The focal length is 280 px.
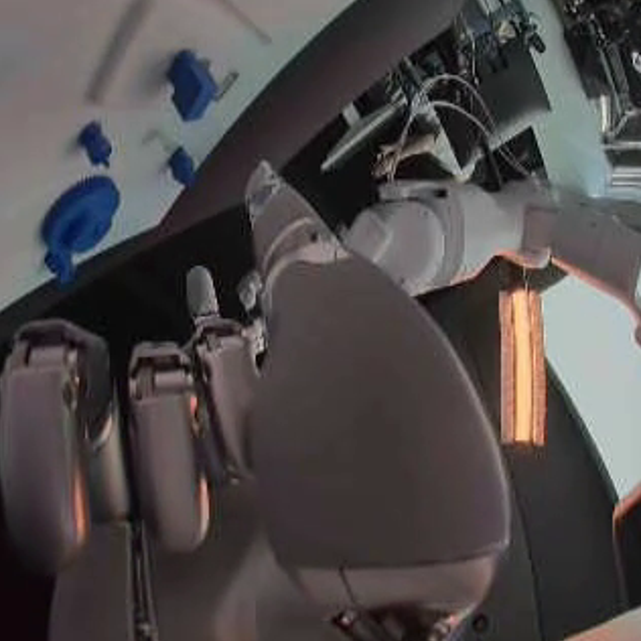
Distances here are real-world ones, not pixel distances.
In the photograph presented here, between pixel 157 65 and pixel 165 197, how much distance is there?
0.609 feet

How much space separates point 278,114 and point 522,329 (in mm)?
735

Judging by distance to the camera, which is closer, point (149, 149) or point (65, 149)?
point (65, 149)

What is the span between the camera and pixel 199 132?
0.20 m

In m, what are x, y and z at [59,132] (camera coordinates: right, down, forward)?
(-0.121, -0.073, 0.079)

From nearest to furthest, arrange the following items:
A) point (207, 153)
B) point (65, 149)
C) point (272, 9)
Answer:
point (65, 149) → point (272, 9) → point (207, 153)

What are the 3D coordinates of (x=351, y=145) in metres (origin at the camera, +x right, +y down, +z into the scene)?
(0.192, -0.775, 1.407)

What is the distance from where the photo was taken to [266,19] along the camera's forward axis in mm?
126

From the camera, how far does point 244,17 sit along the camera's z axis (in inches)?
4.43

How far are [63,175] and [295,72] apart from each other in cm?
22.0

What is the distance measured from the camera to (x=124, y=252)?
11.75 inches

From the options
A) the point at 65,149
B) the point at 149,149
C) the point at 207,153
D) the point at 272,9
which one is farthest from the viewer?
the point at 207,153

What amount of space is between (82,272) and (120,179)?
0.15 metres

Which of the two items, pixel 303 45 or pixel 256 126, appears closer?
pixel 303 45

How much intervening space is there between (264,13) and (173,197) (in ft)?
0.70

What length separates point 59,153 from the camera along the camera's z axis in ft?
0.29

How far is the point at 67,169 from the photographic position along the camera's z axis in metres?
0.10

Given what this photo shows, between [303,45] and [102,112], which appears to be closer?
[102,112]

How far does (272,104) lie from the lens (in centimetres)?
26.5

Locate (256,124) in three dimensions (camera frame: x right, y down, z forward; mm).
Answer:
(-71, -186, 286)

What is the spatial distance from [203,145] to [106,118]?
136 mm

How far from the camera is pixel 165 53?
0.310ft

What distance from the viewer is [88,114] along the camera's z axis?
0.09 m
